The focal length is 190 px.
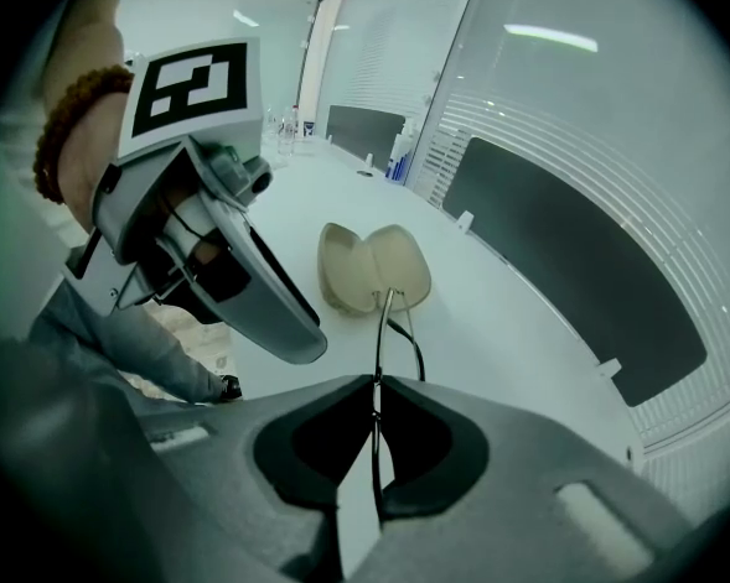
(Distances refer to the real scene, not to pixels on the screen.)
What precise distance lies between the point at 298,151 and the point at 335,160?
210mm

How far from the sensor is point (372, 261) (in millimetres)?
291

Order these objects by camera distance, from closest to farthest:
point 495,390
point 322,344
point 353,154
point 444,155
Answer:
point 322,344 < point 495,390 < point 444,155 < point 353,154

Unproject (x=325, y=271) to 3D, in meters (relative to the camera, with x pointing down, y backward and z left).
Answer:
(-0.023, -0.213, 0.046)

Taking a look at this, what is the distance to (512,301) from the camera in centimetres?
31.9

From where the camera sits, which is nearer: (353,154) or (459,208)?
(459,208)

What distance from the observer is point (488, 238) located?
42.6 centimetres

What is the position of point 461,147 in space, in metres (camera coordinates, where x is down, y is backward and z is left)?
(-0.427, -0.427, -0.284)

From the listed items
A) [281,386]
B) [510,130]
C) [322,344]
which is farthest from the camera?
[510,130]

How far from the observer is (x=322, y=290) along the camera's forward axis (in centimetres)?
20.8

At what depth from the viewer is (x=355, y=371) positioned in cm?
19.3

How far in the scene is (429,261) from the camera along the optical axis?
1.153ft

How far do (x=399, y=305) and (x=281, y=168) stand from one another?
0.647m

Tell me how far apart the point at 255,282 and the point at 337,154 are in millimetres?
1024

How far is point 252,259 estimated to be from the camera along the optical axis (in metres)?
0.074

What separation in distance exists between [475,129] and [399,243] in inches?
18.39

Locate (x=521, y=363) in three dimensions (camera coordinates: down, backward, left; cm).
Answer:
(11.6, -22.9, -23.9)

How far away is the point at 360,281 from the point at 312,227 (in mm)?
175

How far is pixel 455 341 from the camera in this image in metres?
0.240

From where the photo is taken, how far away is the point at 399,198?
552 mm

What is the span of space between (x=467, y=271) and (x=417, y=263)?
0.179m

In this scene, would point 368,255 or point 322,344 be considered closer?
point 322,344

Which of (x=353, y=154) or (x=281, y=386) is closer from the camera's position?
(x=281, y=386)
